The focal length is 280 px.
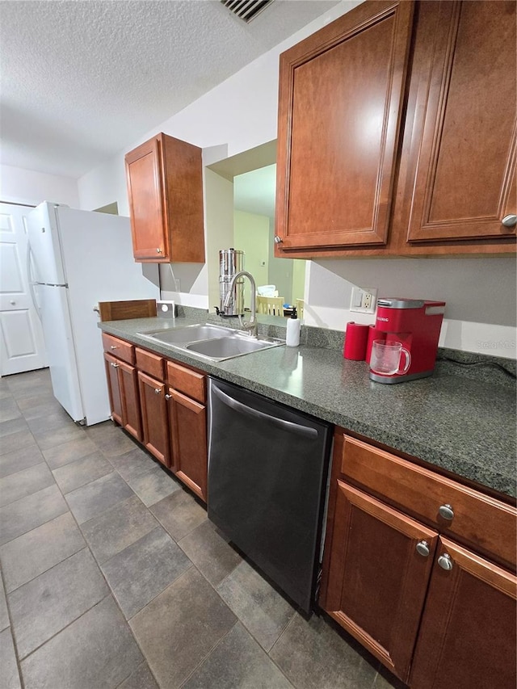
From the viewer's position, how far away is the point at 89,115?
85.6 inches

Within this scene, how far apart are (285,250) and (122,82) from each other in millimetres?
1687

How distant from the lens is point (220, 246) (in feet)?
7.20

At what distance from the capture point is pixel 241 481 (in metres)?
1.16

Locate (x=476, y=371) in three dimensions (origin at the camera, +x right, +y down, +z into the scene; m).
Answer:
(0.83, 0.11, 1.07)

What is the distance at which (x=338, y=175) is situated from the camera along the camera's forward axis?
3.39 feet

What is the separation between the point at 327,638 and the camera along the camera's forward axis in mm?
1023

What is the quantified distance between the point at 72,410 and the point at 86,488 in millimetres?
875

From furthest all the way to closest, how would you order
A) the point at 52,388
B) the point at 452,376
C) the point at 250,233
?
1. the point at 250,233
2. the point at 52,388
3. the point at 452,376

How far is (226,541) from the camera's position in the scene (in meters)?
1.39

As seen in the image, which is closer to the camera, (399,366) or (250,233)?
(399,366)

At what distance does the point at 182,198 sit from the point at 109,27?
31.9 inches

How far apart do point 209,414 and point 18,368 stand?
3.52 metres

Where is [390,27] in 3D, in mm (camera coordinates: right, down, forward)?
(408, -981, 861)

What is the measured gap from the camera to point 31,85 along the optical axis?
182cm

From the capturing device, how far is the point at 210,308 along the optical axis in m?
2.20

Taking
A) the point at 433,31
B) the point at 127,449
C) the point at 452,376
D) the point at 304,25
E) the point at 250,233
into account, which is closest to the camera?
the point at 433,31

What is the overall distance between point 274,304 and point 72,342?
6.59 ft

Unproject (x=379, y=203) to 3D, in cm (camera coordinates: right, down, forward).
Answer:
(41, -48, 95)

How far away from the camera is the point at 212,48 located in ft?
4.91

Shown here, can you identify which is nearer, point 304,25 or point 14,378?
point 304,25

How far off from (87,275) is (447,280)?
234 centimetres

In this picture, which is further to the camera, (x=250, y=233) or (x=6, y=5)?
(x=250, y=233)
